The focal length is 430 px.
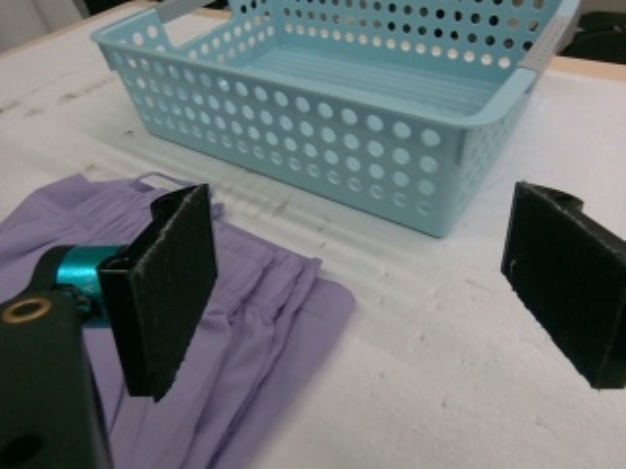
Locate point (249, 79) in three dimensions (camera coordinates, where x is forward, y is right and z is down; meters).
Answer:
(0.245, -0.036, -0.089)

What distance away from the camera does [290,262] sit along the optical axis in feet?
0.739

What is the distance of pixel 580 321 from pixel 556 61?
1.328 ft

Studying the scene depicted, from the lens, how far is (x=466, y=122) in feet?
0.615

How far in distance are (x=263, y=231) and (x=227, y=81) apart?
94 mm

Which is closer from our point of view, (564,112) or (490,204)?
(490,204)

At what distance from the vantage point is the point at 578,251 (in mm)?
80

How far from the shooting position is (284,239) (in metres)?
0.260

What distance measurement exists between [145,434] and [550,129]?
0.325m

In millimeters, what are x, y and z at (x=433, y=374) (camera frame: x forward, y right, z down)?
(189, 54, 63)

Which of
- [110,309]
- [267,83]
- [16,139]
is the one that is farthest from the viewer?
[16,139]

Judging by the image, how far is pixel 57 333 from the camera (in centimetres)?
6.4

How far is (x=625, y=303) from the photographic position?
0.069m

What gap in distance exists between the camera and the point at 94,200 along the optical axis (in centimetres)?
28.2

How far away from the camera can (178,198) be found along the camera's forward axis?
0.098 metres

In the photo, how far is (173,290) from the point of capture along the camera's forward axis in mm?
88

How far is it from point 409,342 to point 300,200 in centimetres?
12.4

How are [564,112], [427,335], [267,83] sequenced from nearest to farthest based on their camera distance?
[427,335] → [267,83] → [564,112]

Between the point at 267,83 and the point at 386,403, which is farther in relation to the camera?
the point at 267,83

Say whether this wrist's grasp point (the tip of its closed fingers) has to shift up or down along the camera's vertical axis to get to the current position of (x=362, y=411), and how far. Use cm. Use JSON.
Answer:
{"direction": "down", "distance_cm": 7.0}

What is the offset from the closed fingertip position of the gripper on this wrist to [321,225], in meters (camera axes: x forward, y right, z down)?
(0.153, -0.007, -0.012)

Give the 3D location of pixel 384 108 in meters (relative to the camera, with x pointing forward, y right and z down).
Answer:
(0.207, 0.035, -0.062)

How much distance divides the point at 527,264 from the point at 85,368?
0.297 ft

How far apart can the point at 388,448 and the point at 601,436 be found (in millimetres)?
84

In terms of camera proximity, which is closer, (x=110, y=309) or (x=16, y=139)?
(x=110, y=309)

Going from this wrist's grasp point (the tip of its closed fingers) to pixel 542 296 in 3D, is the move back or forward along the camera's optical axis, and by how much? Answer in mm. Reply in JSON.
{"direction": "back", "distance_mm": 21}

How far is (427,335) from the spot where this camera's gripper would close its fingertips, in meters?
0.109
